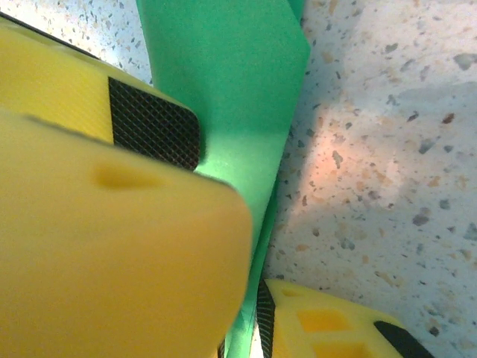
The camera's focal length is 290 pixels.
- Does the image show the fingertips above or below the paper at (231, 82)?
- Below.
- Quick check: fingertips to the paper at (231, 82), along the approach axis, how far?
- Around 1.2 cm.
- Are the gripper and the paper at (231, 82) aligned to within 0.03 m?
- No.
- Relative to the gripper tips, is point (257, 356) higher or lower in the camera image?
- Lower.
